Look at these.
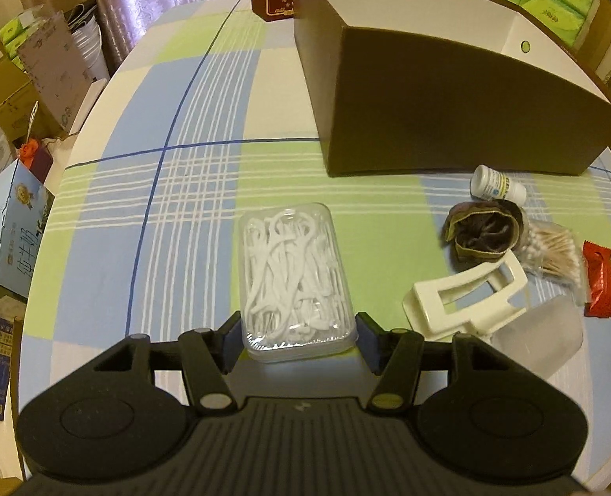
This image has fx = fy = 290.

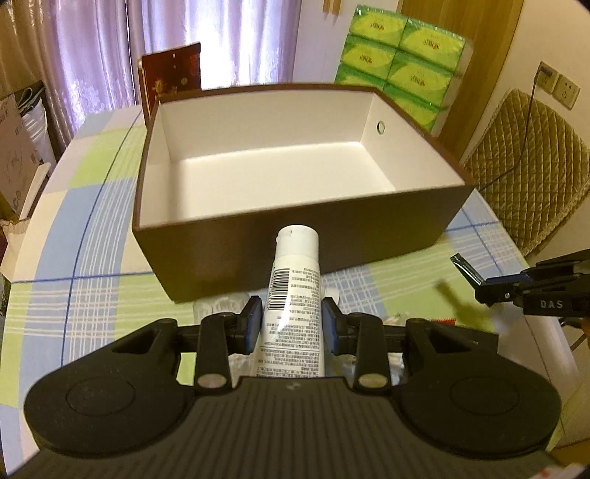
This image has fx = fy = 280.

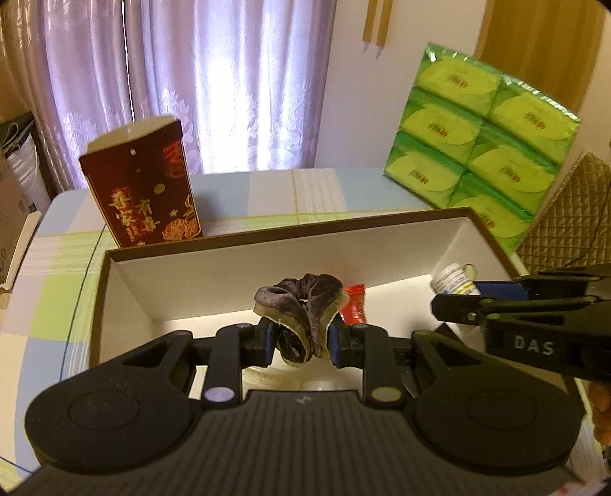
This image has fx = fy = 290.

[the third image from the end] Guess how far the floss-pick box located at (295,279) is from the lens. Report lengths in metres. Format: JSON {"value_m": 0.143}
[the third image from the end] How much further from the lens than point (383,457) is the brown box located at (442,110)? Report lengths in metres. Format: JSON {"value_m": 0.117}
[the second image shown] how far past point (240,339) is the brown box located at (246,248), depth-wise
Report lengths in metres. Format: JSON {"value_m": 0.127}
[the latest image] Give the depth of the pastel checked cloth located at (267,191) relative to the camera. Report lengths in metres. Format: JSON {"value_m": 0.432}
